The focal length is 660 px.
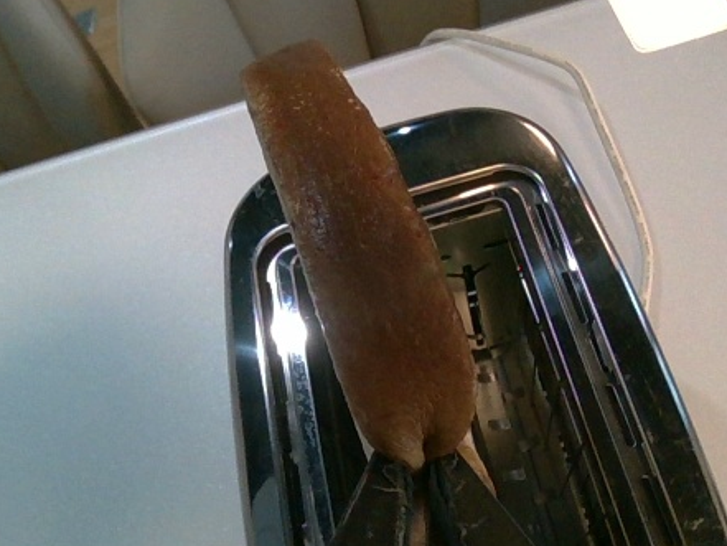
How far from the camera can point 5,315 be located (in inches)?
21.43

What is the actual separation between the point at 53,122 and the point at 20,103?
0.049m

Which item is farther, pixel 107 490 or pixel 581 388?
pixel 107 490

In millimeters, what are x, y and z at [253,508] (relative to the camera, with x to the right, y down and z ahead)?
(-39, 84, 228)

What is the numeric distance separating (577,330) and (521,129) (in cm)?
9.3

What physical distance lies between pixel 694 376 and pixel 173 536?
1.148 feet

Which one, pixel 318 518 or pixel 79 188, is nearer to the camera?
pixel 318 518

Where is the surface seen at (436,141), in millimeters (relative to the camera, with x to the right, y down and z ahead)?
(31, -56, 284)

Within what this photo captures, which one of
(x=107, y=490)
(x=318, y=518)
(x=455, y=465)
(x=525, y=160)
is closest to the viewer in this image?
(x=455, y=465)

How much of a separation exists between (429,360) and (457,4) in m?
0.706

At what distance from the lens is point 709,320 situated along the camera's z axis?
1.377 ft

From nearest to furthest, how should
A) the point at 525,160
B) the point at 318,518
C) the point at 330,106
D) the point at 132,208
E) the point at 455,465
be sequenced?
the point at 455,465, the point at 330,106, the point at 318,518, the point at 525,160, the point at 132,208

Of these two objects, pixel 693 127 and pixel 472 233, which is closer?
pixel 472 233

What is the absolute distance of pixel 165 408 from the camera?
47.0 centimetres

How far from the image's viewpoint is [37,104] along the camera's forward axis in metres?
0.756

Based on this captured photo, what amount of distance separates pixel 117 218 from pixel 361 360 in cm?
52.5

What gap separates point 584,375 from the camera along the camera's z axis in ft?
0.750

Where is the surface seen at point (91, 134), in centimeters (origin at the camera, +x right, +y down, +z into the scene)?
(-30.0, -15.2, 72.9)

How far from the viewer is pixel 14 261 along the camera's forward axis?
0.573m

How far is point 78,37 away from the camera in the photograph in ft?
2.212

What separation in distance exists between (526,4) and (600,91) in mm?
210

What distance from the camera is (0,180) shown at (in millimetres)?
628

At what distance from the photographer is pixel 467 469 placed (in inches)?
3.44
